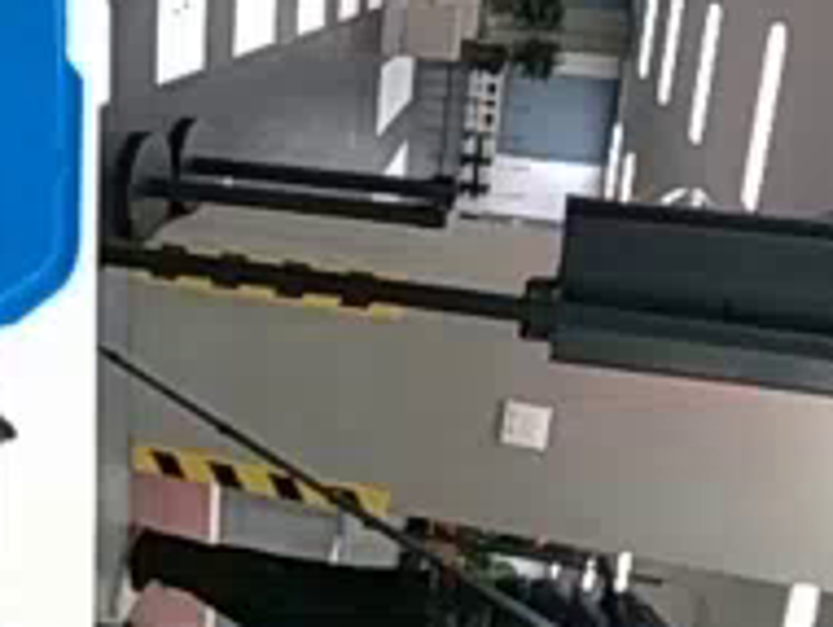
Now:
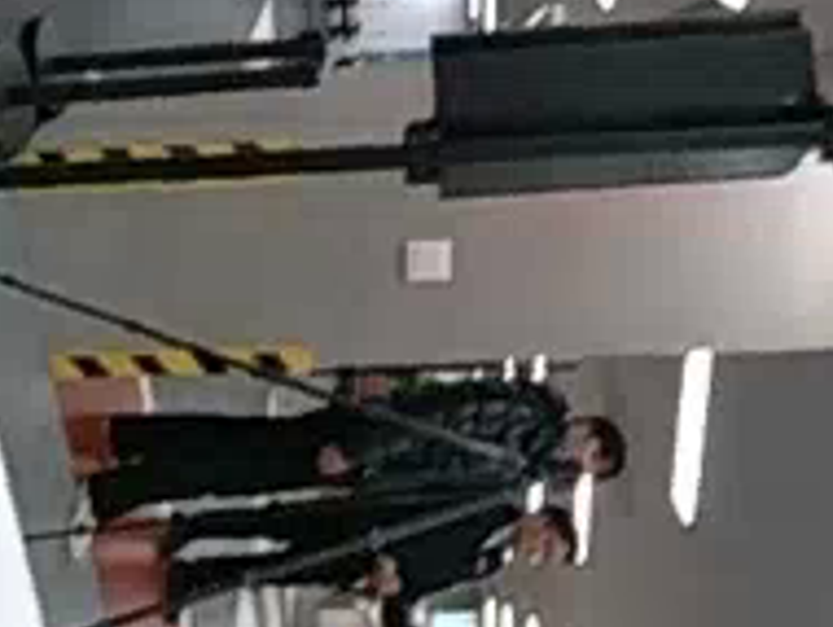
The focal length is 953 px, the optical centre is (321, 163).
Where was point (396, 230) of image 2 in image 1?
[498, 385]
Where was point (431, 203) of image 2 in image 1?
[540, 364]
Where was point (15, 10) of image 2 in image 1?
[171, 108]
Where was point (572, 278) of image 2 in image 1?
[675, 475]
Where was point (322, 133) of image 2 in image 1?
[439, 274]
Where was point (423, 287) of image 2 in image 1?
[515, 451]
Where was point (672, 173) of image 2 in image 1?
[800, 379]
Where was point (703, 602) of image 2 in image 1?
out of view
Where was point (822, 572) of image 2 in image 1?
out of view
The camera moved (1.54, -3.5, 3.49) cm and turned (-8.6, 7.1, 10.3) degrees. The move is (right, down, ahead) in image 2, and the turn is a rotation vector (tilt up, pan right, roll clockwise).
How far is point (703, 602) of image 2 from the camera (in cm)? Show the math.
Same point in image 1: out of view, so can't triangulate
Estimated depth ≈ 486.2 cm
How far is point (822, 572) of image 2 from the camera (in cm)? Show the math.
Same point in image 1: out of view, so can't triangulate
Estimated depth ≈ 360.6 cm
